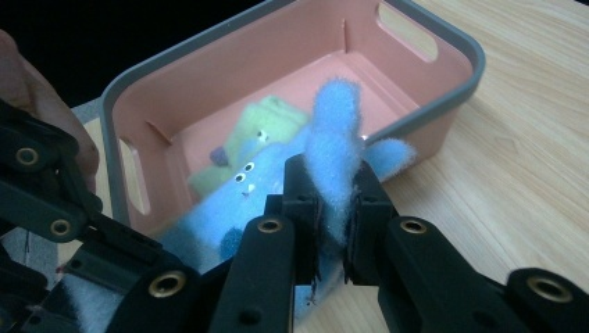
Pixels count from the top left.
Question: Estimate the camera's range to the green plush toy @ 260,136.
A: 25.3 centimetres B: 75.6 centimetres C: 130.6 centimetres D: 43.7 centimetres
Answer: A

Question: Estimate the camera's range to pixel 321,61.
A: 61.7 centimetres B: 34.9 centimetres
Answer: B

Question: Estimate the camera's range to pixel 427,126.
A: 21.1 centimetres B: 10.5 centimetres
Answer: A

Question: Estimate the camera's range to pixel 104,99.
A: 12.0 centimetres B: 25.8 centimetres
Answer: B

